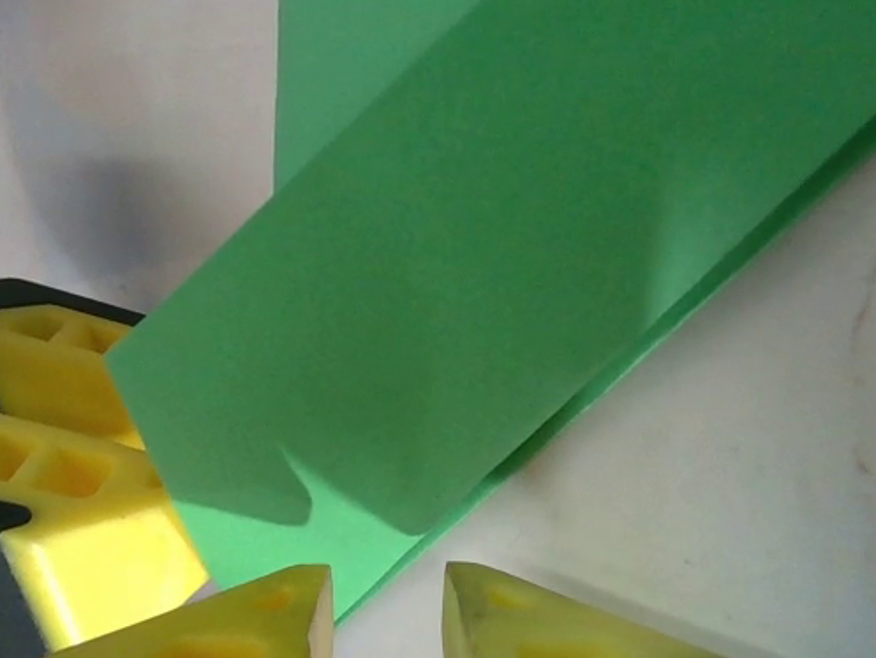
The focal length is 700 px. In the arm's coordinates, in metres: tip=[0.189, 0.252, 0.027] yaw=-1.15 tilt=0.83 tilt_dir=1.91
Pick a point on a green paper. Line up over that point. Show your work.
Green paper: at (654, 94)
Going straight down, the gripper lands at: (478, 541)
Error right in the picture ≈ 0.021 m
Error up in the picture ≈ 0.065 m
Picture right, in the arm's axes = (cos(yaw), sin(yaw)) = (cos(-1.15), sin(-1.15)) = (0.408, -0.913)
Picture up, in the arm's axes = (-sin(yaw), cos(yaw)) = (0.913, 0.408)
Move = error right · picture right + error up · picture up = 0.021 · (0.408, -0.913) + 0.065 · (0.913, 0.408) = (0.068, 0.007) m
New position = tip + move = (0.189, 0.252) + (0.068, 0.007) = (0.257, 0.259) m
Length of the move = √(0.068² + 0.007²) = 0.068 m
Already lined up (within 0.02 m)? 0.068 ≥ 0.02, so no
